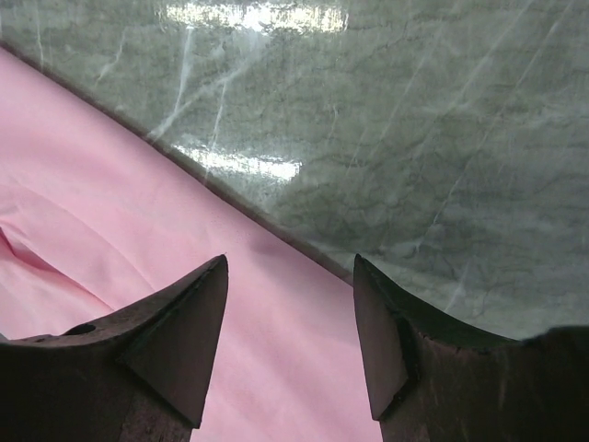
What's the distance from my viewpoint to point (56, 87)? 17.6 centimetres or so.
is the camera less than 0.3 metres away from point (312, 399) yes
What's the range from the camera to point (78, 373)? 5.1 centimetres.
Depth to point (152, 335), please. Point (152, 335) sits about 7.5 centimetres away.
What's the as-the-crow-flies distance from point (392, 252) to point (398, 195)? 2.6 centimetres
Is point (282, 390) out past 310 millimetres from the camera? no
